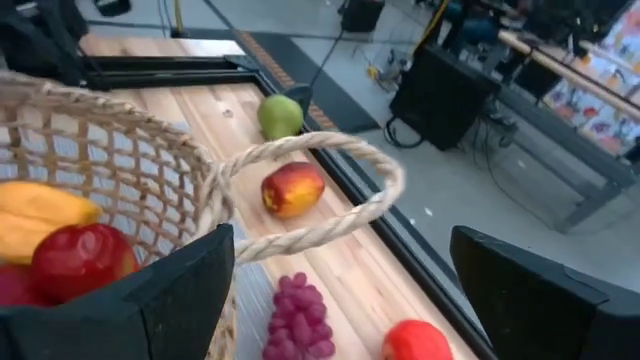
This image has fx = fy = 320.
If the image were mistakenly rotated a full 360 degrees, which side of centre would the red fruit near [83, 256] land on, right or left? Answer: Left
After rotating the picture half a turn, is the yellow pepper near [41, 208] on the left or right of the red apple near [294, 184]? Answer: Right
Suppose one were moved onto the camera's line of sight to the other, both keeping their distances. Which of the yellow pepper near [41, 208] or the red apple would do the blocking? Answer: The yellow pepper
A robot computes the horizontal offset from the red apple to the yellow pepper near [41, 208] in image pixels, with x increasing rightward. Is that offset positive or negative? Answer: Negative
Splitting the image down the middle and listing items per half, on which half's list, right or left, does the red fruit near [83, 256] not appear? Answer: Right
